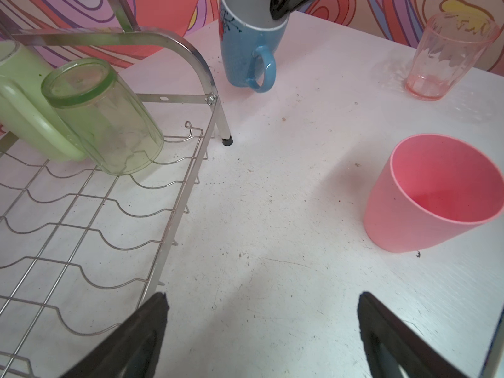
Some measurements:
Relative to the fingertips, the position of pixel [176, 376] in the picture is lower.
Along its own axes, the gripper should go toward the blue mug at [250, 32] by 0.9 centimeters to the left and 12.5 centimeters up.
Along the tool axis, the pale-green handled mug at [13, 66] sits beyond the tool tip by 17.1 centimeters.
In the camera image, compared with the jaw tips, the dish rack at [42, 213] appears higher.
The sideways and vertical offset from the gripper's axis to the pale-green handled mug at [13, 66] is 23.6 centimeters to the left and 9.3 centimeters up.
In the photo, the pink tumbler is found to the right of the gripper.
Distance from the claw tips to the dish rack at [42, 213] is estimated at 36.1 centimeters.
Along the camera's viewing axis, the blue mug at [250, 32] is 23.2 centimeters out.
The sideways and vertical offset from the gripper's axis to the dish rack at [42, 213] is 29.9 centimeters to the left and 7.4 centimeters down.
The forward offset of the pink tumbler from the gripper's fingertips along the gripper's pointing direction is 12.4 centimeters.
